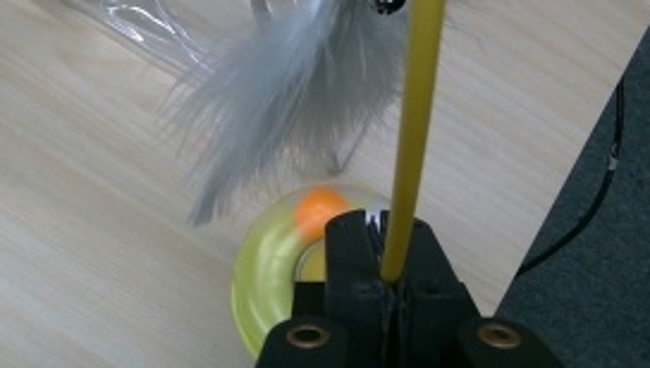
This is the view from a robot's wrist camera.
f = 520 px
- What's the depth of pixel (x=512, y=156) in this frame? (Unit: cm)
- 32.7 cm.
- Of pixel (x=395, y=271) and pixel (x=316, y=366), which lies nearer to the camera?
- Pixel (x=316, y=366).
- Tell me the distance between pixel (x=209, y=323) and pixel (x=534, y=273). (Unit: cm)
- 82.4 cm.
- Say the depth of pixel (x=534, y=273). (Unit: cm)
- 97.0 cm.
- please estimate depth for pixel (x=483, y=137)
(Unit: cm)
- 32.8 cm.
- What is the Euclidean distance between pixel (x=316, y=366) and pixel (x=483, y=137)? (Unit: cm)
- 28.6 cm.
- Please compute the straight-line distance between pixel (x=395, y=271) and pixel (x=620, y=68). (Unit: cm)
- 32.8 cm.
- Do you think pixel (x=620, y=68) or pixel (x=209, y=323) is closer to the camera?
- Pixel (x=209, y=323).
